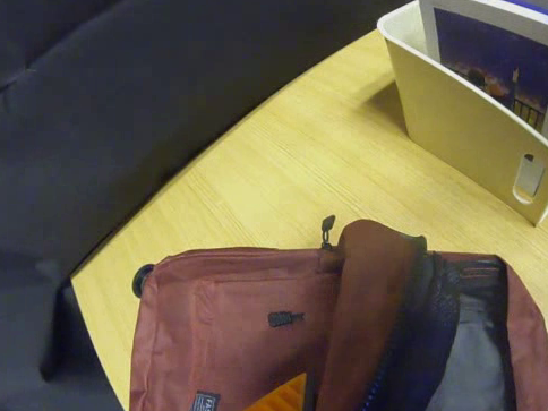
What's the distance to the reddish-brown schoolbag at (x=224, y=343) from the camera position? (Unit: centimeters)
31.0 cm

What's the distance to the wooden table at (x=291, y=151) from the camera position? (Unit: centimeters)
51.0 cm

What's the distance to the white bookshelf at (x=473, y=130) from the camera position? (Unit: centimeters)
30.5 cm

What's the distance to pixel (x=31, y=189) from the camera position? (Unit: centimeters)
40.4 cm

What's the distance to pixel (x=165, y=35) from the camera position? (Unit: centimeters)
35.7 cm

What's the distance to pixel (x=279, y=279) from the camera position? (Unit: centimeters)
33.4 cm

